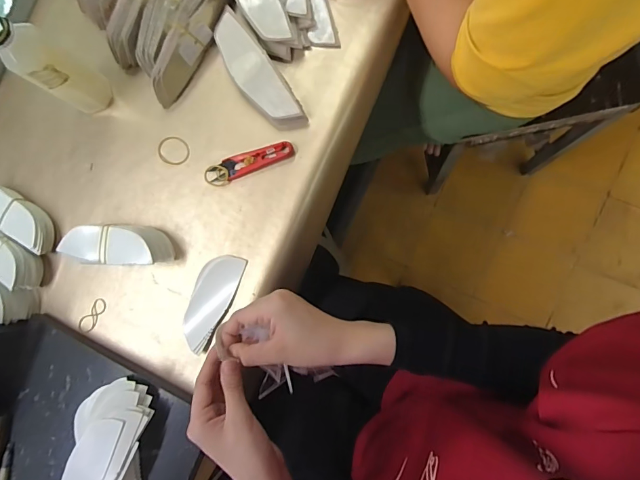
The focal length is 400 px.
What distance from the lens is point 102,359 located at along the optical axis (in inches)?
19.80

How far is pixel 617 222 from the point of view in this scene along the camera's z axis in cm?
109.3

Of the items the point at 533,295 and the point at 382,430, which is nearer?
the point at 382,430

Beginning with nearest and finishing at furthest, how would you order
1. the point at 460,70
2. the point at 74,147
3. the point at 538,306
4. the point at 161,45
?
the point at 460,70 < the point at 161,45 < the point at 74,147 < the point at 538,306

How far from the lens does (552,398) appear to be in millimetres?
260

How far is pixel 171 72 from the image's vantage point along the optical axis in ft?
1.672

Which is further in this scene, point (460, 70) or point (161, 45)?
point (161, 45)

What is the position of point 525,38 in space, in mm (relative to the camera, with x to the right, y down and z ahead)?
(174, -172, 355)

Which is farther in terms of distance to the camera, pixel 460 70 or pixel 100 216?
pixel 100 216

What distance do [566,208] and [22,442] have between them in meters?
1.258

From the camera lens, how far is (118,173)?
53.8cm

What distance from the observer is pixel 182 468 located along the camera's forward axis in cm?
47.7

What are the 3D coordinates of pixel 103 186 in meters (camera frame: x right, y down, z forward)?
(-0.307, -0.076, 0.542)

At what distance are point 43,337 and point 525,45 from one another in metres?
0.652

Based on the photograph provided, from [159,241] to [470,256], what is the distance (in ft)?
2.928

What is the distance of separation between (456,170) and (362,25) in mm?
713

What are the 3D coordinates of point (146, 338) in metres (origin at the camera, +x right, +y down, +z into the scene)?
(-0.237, 0.134, 0.526)

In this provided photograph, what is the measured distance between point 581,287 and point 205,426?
107.3 cm

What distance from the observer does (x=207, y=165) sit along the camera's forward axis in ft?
1.746

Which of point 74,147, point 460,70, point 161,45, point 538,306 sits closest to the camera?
point 460,70

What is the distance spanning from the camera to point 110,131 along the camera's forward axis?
545mm

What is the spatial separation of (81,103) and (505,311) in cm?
106.6

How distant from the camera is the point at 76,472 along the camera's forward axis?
17.78 inches
